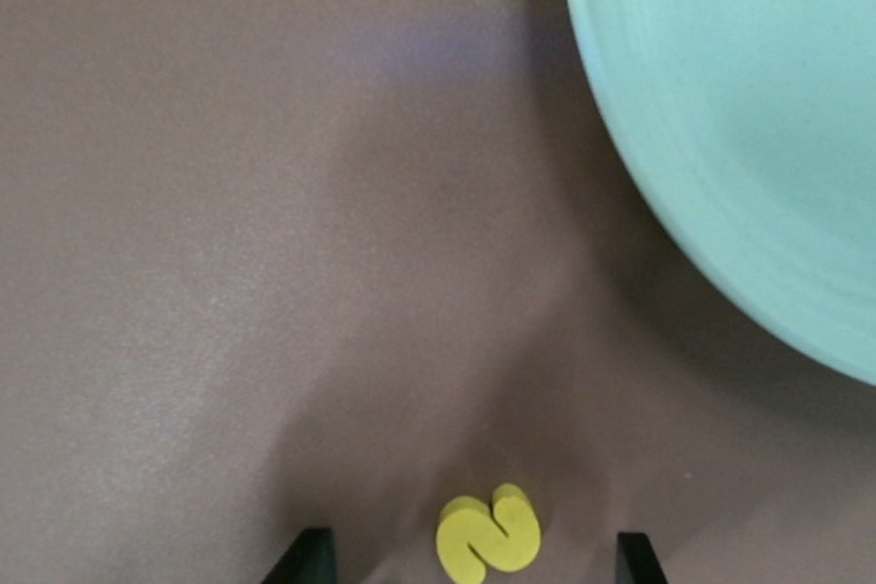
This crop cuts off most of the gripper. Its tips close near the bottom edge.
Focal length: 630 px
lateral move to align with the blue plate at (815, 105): 7.8 cm to the right
